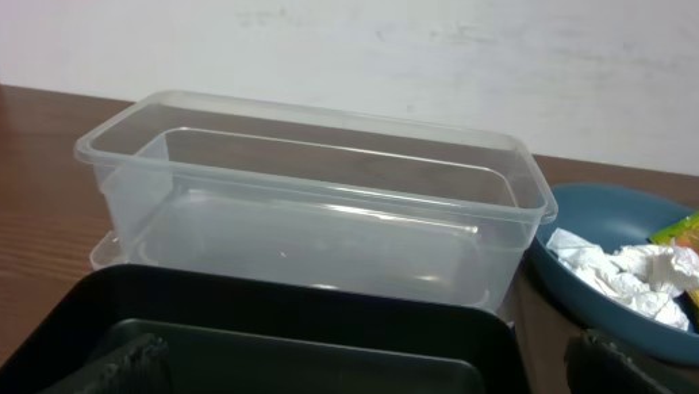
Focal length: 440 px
Find the gripper displacement, left-right and up-down in the camera view, that aligns it with the black tray @ (304,363). Give it in cm. Positive means right and up. (-3.9, -14.6)
In the direction the gripper is pointing, how far off is the black tray @ (304,363)? Give it in cm. 13.6
